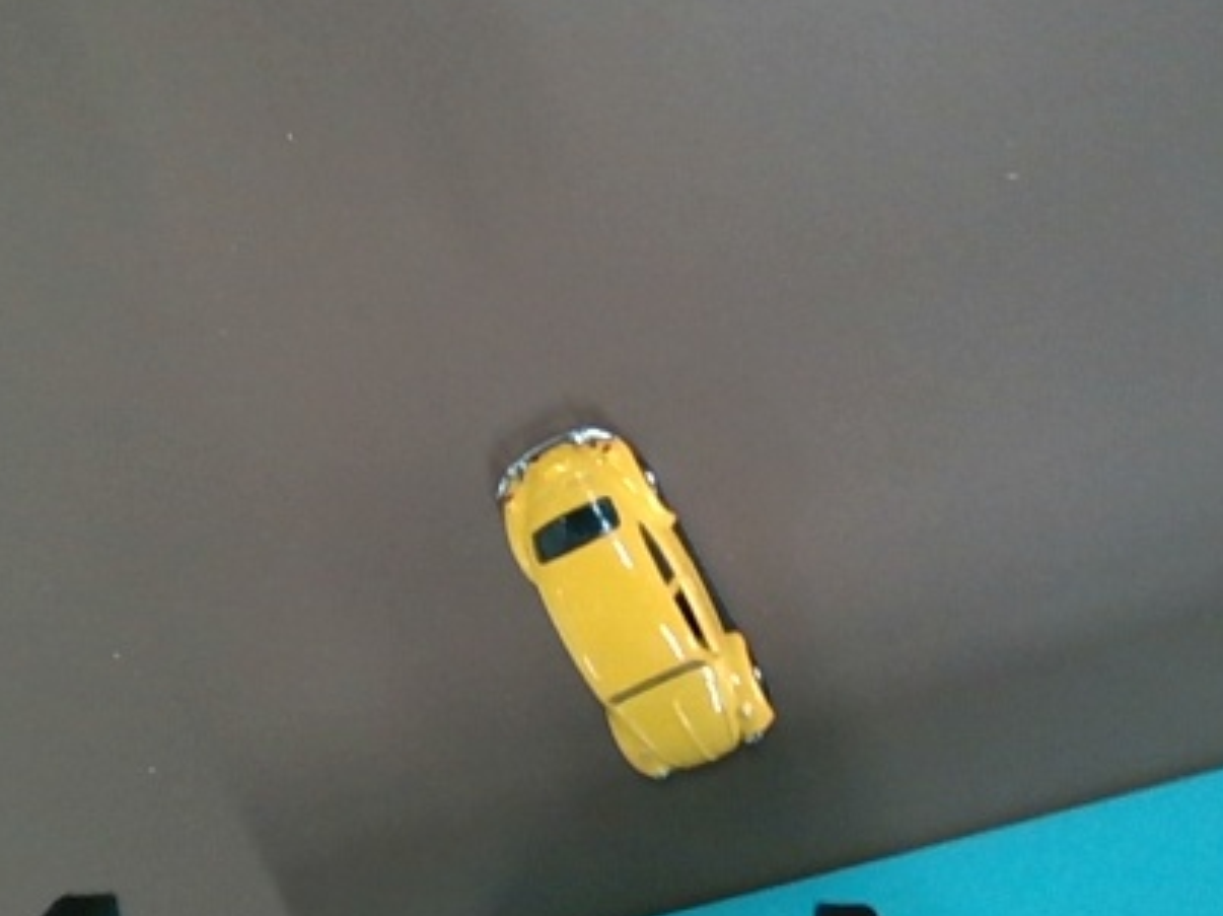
Q: Ignore everything else; how wide is the yellow beetle car in millimeters?
A: 46
Q: how big is the yellow beetle car lengthwise
Answer in millimeters.
A: 106
